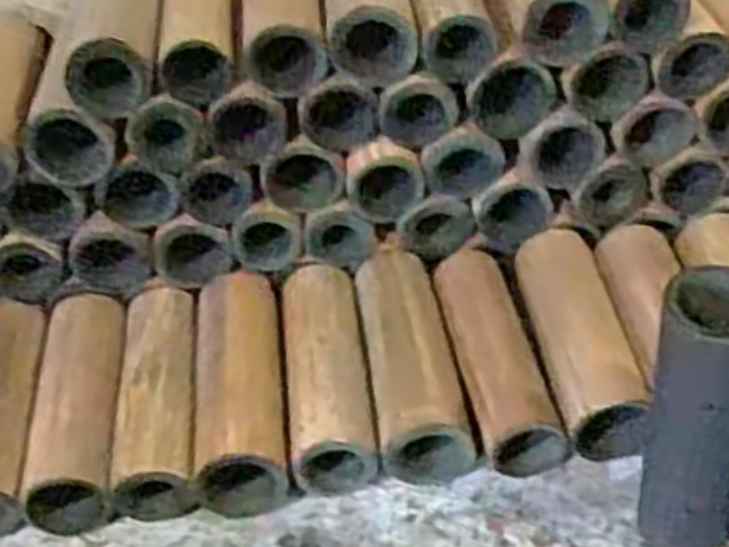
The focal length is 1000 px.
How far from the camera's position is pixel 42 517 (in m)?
0.62

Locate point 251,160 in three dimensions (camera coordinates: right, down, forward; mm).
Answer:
(-77, -77, 689)

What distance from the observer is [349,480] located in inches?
25.04

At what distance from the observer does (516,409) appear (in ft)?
2.04

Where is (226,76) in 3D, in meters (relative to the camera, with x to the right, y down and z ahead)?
(-0.089, -0.127, 0.653)

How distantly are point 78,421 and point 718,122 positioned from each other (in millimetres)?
477

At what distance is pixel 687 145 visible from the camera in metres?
0.70

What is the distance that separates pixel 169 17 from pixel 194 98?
6.5 cm

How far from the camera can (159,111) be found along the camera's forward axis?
2.156ft

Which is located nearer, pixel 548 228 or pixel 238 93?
pixel 238 93

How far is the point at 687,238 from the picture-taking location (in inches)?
28.02

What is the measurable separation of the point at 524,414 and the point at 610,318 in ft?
0.29

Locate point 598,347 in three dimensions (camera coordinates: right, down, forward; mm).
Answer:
(149, 47, 633)

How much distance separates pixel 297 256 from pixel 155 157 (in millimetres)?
124

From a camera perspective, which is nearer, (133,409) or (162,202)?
(133,409)

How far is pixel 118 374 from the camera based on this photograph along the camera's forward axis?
2.206ft

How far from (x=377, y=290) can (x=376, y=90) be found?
140 millimetres

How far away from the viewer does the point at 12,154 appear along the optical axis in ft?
2.26

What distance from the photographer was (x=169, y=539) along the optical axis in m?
0.61

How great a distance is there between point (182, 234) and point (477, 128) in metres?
0.22
